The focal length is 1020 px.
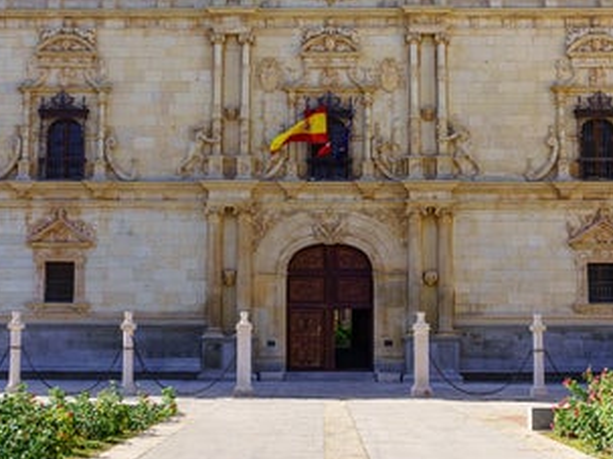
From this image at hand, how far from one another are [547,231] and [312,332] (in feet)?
26.8

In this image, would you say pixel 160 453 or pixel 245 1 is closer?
pixel 160 453

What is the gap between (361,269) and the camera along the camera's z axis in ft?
108

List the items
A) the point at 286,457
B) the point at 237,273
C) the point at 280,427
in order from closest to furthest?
the point at 286,457 < the point at 280,427 < the point at 237,273

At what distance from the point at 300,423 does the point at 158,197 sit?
48.1 feet

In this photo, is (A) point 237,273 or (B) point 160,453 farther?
(A) point 237,273

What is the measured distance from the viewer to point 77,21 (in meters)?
33.6

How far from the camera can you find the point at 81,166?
109 feet

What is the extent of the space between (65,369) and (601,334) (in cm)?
1687

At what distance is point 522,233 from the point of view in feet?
107

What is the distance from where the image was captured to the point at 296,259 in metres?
33.1

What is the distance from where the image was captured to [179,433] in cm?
1782

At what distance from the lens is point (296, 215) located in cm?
3272

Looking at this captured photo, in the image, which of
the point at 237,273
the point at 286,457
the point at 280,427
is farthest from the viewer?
the point at 237,273

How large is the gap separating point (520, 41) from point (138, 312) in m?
15.2

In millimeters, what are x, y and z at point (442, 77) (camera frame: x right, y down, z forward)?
(4371, -4905, 32916)

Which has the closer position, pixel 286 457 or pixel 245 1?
pixel 286 457

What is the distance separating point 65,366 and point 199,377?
14.7ft

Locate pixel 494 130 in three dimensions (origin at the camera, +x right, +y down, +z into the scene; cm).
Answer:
(609, -322, 3310)

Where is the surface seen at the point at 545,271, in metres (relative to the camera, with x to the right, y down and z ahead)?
(7.59, 1.34, 32.67)

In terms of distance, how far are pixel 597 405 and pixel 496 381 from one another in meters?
15.4

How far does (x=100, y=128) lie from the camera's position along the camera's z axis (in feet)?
109

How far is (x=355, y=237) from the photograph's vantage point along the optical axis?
32749 mm
